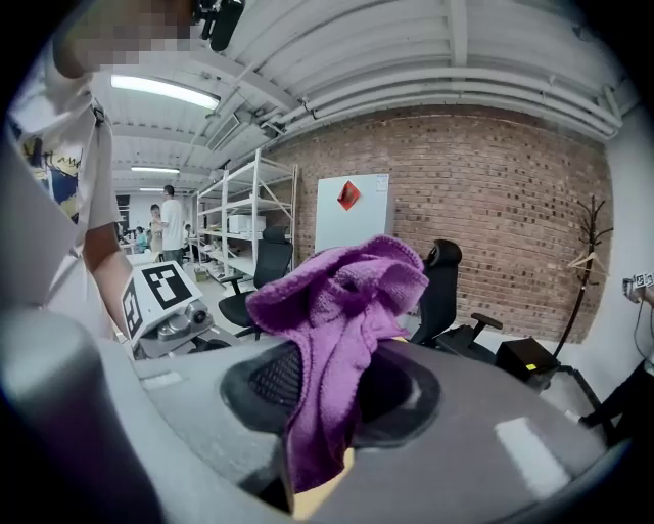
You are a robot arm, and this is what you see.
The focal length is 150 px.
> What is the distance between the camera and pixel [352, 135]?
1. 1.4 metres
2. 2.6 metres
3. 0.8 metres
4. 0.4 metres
1. 1.4 metres
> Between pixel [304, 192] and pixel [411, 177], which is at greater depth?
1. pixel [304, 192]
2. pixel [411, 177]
1. pixel [304, 192]
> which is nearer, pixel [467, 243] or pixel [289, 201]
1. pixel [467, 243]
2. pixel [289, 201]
1. pixel [467, 243]
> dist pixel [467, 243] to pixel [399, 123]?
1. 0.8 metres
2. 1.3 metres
2. 1.3 metres
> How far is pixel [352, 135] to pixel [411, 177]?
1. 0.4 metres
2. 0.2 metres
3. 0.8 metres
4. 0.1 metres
3. 0.8 metres
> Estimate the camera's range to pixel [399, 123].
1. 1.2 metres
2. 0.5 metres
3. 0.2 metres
1. 1.2 metres
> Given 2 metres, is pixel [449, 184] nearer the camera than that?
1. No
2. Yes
2. Yes
